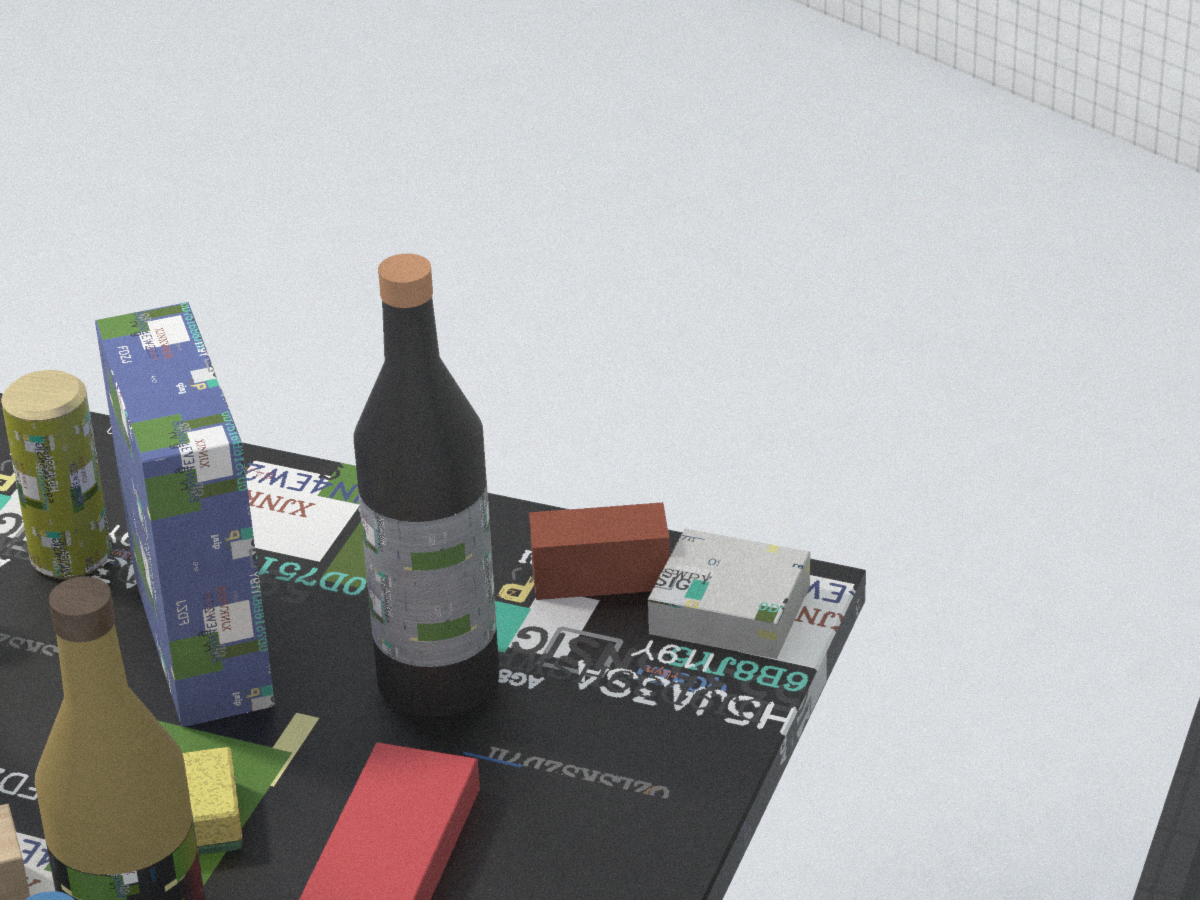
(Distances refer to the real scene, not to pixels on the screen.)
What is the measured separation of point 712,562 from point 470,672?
17.9cm

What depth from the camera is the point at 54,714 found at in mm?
1889

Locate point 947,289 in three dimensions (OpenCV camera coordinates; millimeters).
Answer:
(439, -203, 3888)

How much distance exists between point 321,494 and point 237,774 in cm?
27.7

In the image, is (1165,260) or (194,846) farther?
(1165,260)

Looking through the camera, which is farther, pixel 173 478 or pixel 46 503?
pixel 46 503

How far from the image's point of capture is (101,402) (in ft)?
12.29

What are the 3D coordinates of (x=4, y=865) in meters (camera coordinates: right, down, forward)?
(-0.332, 0.232, 1.719)

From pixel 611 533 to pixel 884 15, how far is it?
256.3 centimetres

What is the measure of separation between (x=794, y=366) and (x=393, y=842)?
6.783 feet

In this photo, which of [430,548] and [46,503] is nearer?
[430,548]

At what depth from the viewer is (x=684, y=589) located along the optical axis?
6.298 feet

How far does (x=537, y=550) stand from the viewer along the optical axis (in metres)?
1.94

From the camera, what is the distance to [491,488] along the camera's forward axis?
358.2 cm

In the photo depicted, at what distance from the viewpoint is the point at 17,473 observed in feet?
6.41

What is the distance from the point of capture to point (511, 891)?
1.75 meters

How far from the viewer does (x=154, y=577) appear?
1838 mm
